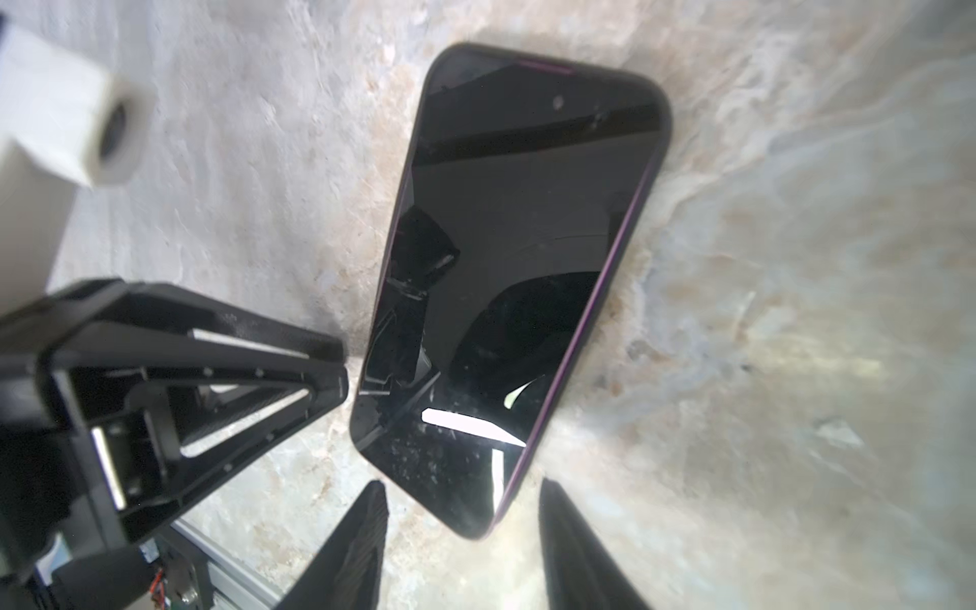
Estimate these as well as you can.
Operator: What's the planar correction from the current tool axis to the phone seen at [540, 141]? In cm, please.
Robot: 2.4cm right, then 8.3cm up
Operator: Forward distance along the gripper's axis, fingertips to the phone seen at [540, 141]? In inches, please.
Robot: 1.8in
